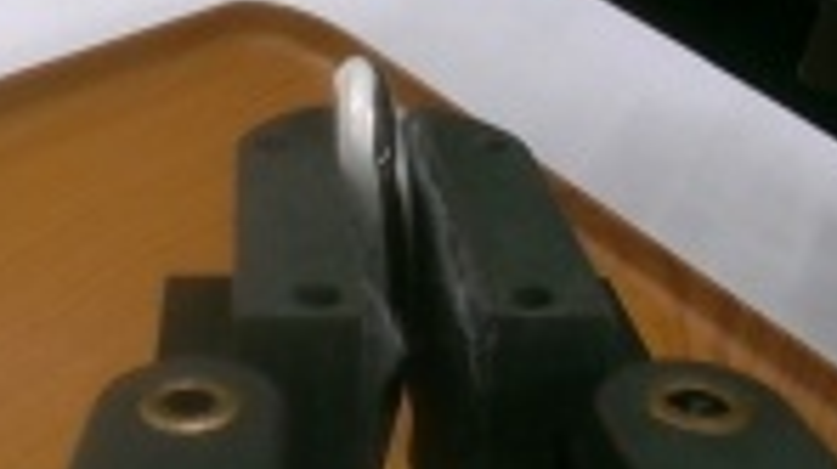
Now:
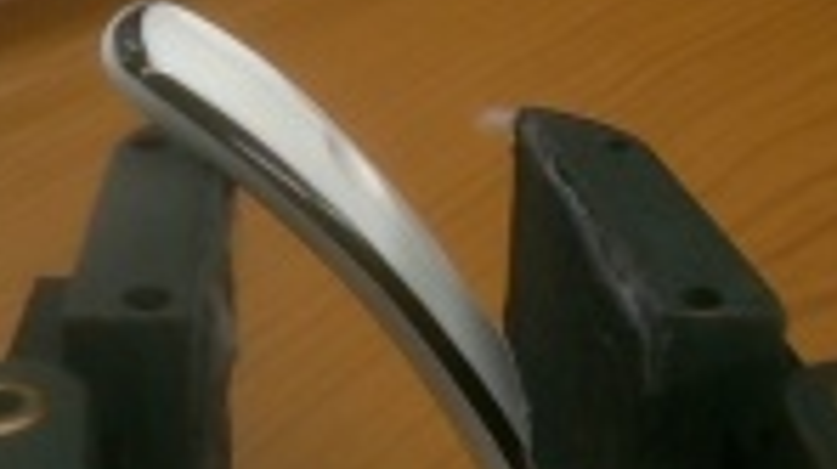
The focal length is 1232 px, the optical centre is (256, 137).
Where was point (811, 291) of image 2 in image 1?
hidden
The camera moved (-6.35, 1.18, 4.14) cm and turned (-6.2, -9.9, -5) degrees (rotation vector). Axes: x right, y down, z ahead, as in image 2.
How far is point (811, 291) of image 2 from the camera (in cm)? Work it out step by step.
In image 1: hidden, so can't triangulate
Depth by eye ≈ 21.6 cm
